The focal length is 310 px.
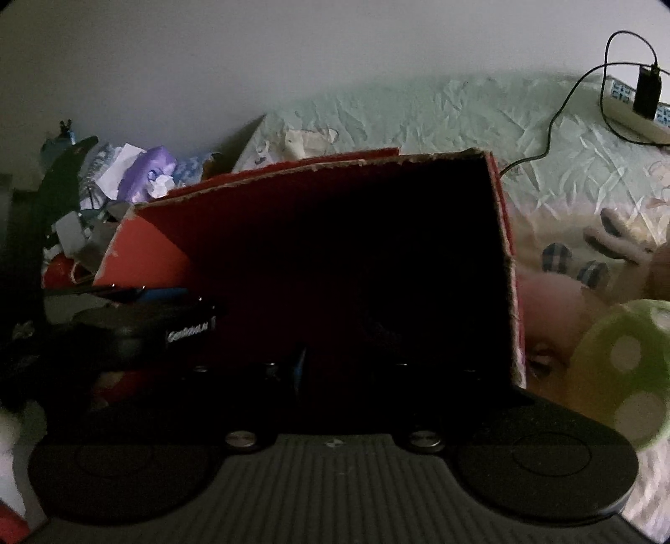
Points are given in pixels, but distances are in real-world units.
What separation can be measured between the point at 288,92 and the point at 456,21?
325mm

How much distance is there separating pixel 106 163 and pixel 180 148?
193 millimetres

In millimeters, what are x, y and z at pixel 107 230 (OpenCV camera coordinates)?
(-404, -72, 442)

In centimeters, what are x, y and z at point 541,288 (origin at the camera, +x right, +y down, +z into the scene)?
(12.7, 1.1, 16.2)

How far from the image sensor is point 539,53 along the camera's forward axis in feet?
1.080

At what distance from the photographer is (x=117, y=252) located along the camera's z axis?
227mm

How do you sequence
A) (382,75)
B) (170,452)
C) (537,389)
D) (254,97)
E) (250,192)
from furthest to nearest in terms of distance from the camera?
(254,97), (382,75), (250,192), (537,389), (170,452)

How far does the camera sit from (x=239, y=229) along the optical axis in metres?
0.247

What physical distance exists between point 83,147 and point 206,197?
1.875ft

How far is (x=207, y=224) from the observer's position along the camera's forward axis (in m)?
0.248

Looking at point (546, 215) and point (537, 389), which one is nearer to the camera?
point (537, 389)

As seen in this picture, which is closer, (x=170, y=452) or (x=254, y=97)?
(x=170, y=452)

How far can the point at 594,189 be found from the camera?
0.244 metres

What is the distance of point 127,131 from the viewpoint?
1.973 feet

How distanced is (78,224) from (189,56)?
15.01 inches

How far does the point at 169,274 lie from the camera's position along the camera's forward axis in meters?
0.287

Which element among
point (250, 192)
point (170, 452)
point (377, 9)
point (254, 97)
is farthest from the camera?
point (254, 97)

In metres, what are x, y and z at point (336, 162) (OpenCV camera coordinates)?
(0.001, -0.064, 0.175)

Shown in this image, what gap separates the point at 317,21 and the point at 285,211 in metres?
0.386

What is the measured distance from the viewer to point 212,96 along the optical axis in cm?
52.1

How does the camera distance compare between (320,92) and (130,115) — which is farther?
(130,115)

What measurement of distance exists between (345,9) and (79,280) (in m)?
0.625

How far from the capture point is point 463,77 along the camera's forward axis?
0.415 meters
